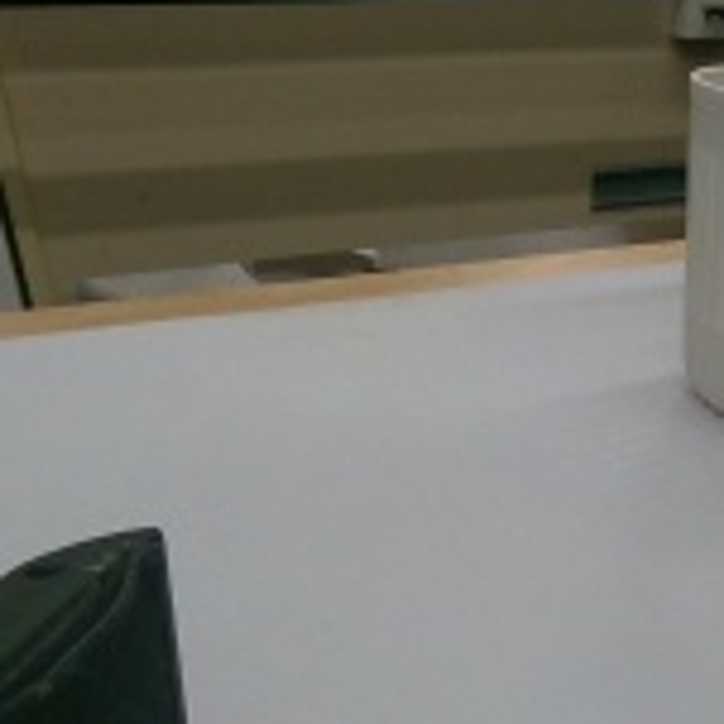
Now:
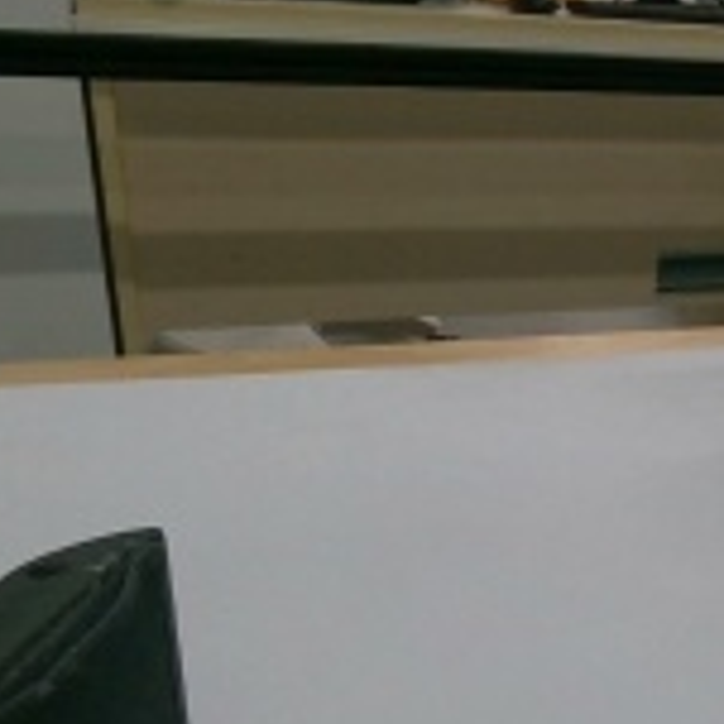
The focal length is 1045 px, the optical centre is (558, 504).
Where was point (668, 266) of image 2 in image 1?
[604, 182]
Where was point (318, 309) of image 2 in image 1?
[238, 248]
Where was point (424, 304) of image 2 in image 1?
[352, 237]
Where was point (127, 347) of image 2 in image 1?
[33, 300]
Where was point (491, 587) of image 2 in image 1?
[284, 574]
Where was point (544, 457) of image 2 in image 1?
[379, 411]
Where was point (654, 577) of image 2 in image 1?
[478, 550]
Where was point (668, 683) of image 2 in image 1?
[470, 684]
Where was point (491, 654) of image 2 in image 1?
[265, 661]
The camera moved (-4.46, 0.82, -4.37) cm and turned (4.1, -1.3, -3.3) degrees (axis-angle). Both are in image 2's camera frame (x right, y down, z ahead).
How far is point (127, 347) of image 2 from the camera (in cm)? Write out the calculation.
Match in image 1: (33, 300)
Lens distortion: small
With the camera's turn undone = (33, 300) rotated by (-4.1, 1.3, 3.3) degrees = (79, 350)
Shift in x = 79 − 127 = -48 px
Pixels from centre = 79 − 558 = -479 px
Depth = (focal length × move right − pixels from centre × move ahead) / shift = (1045 × (-4.46) − (-479) × (-4.37)) / (-48) = (-4660.7 − 2093.23) / (-48) = -6753.93 / (-48) = 140.7 cm
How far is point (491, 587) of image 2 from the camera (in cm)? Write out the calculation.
Match in image 1: (284, 574)
Lens distortion: small
With the camera's turn undone = (284, 574) rotated by (-4.1, 1.3, 3.3) degrees = (302, 634)
Shift in x = 302 − 491 = -189 px
Pixels from centre = 302 − 558 = -256 px
Depth = (focal length × move right − pixels from centre × move ahead) / shift = (1045 × (-4.46) − (-256) × (-4.37)) / (-189) = (-4660.7 − 1118.72) / (-189) = -5779.42 / (-189) = 30.6 cm
